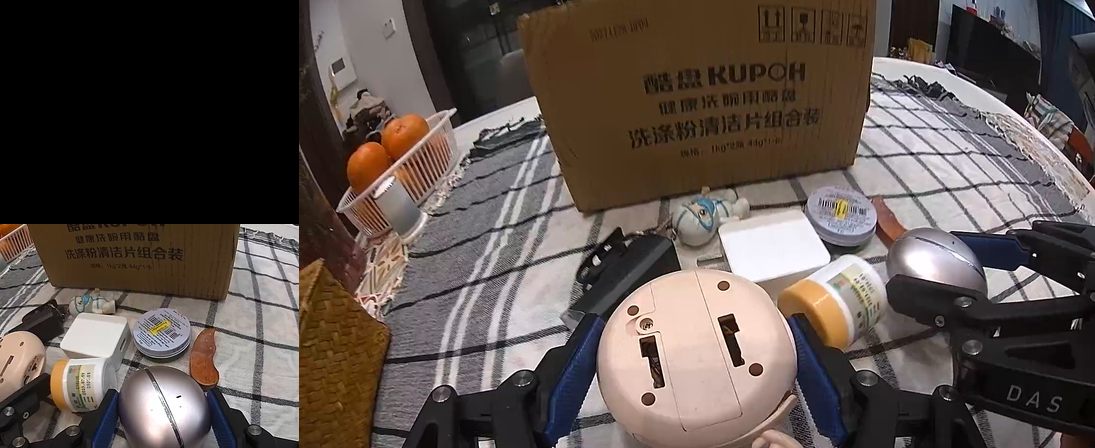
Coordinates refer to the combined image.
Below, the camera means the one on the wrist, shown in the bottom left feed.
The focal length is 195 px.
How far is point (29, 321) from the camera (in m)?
0.171
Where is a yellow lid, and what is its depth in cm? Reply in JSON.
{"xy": [58, 385], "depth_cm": 11.5}
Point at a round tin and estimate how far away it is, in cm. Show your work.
Location: (163, 331)
Endpoints: (133, 339), (191, 328)
Span in the image = sqrt((191 - 133)^2 + (339 - 328)^2) = 59 px
True span ≈ 4.8 cm
Distance from the camera = focal length * true span / span in the image = 195 * 4.8 / 59 = 15.9 cm
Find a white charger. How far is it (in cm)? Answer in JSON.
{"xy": [97, 338], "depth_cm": 15.6}
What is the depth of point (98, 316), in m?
0.171
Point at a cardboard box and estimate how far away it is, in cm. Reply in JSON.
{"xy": [141, 236], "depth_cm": 15.7}
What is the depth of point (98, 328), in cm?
16.2
